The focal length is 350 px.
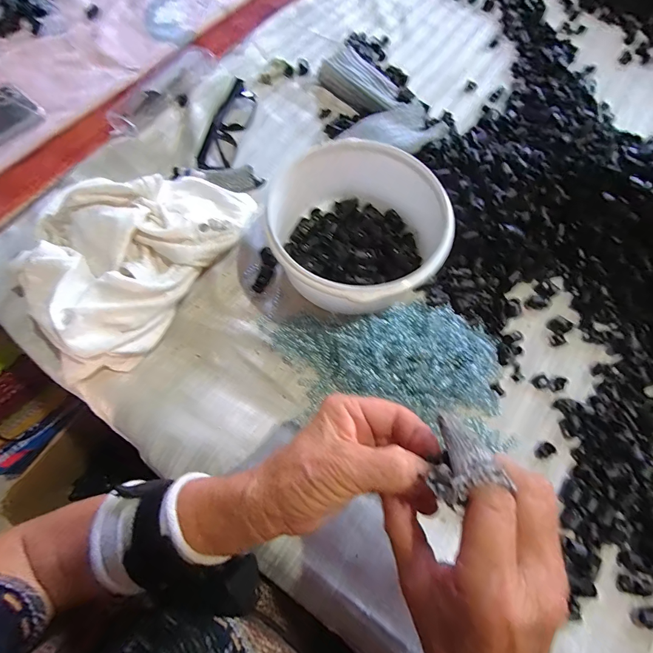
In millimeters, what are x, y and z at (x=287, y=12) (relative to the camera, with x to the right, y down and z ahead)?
(-59, -478, 538)

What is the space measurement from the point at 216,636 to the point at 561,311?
412 millimetres

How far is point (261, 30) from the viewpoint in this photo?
51.6 cm

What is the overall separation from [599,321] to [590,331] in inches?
0.62

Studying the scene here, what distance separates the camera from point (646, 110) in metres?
0.474

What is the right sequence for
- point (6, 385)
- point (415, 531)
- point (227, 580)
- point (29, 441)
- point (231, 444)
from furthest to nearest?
1. point (29, 441)
2. point (6, 385)
3. point (231, 444)
4. point (227, 580)
5. point (415, 531)

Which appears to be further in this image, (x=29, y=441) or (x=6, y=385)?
(x=29, y=441)

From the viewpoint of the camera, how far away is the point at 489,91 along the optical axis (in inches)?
18.92

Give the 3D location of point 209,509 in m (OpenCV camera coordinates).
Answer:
(-0.071, 0.110, 0.213)

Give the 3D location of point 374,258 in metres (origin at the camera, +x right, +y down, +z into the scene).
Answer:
(0.046, -0.065, 0.340)

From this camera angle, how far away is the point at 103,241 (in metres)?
0.329

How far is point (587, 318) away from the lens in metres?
0.356

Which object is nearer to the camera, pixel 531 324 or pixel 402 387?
pixel 402 387

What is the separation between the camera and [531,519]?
0.527 ft

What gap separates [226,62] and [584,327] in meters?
0.555

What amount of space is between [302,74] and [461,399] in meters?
0.473

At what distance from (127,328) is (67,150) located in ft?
0.984

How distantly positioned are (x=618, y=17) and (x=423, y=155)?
0.462 metres

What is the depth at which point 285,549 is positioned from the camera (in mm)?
280

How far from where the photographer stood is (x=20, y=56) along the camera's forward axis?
1.719 ft

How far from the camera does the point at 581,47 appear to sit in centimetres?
51.2

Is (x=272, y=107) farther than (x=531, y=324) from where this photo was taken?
Yes

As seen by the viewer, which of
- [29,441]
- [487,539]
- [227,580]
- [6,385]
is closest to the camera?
[487,539]
